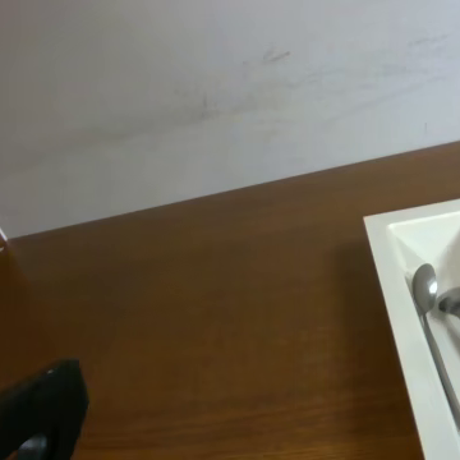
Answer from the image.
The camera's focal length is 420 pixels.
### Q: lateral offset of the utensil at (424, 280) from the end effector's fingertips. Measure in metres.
The side-to-side move that centers the gripper on the utensil at (424, 280) is 0.110 metres to the right.

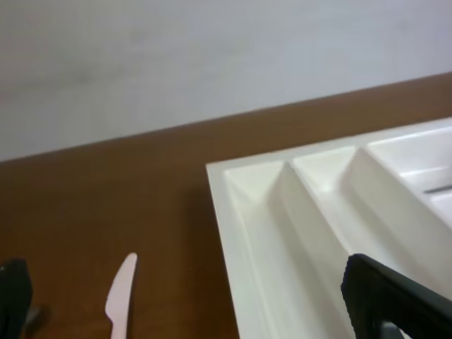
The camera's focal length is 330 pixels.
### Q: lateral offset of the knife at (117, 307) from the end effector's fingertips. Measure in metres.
The side-to-side move that centers the gripper on the knife at (117, 307) is 0.065 metres to the left.

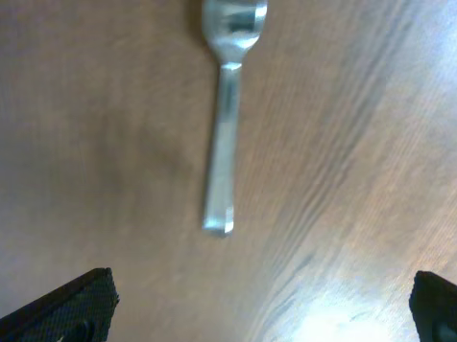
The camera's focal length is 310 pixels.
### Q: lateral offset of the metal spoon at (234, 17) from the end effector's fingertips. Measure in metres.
The side-to-side move that centers the gripper on the metal spoon at (234, 17) is 0.014 metres to the left.

